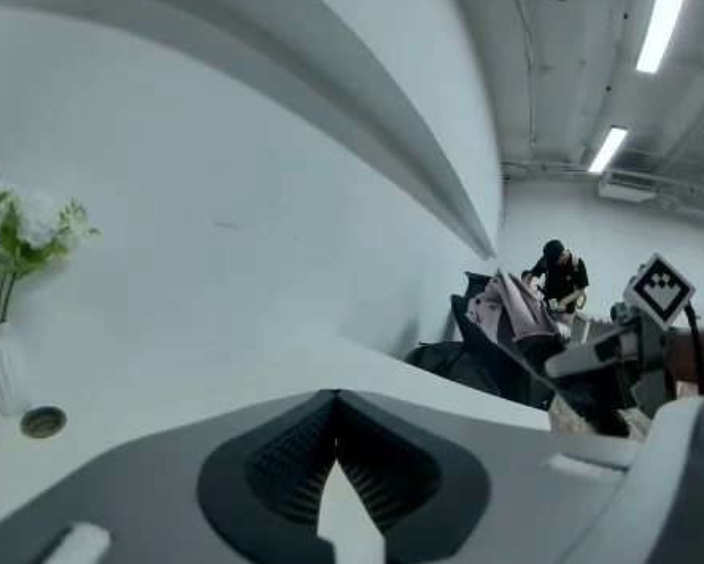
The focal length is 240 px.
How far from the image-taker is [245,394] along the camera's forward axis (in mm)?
365

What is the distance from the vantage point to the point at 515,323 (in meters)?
0.26

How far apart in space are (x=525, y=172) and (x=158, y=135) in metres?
4.84

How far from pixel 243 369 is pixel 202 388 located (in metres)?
0.10

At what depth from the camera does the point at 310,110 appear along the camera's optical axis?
1.637 ft

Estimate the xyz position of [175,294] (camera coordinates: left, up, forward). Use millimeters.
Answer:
(300, -24, 349)

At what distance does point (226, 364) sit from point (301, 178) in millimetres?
447

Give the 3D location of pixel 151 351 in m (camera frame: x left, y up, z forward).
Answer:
(0.339, -0.124, 0.324)

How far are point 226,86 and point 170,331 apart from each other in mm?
464

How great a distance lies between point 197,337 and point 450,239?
1647 millimetres

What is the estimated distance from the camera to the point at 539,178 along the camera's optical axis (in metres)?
3.48

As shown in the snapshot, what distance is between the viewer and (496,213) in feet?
9.40

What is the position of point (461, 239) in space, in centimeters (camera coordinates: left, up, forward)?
(-92.7, 35.5, 192.9)

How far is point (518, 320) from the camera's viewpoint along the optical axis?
257mm

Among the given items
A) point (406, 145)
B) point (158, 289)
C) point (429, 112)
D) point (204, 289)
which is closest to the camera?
point (158, 289)

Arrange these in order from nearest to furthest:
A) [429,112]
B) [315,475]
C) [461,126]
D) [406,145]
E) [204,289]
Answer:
1. [315,475]
2. [204,289]
3. [429,112]
4. [406,145]
5. [461,126]

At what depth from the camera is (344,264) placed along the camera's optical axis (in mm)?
709

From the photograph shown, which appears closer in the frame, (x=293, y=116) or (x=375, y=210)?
(x=293, y=116)

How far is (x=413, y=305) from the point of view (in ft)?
4.10

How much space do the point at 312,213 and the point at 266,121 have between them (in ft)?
0.78

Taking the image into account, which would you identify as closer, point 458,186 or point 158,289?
point 158,289

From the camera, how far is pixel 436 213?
1.31m
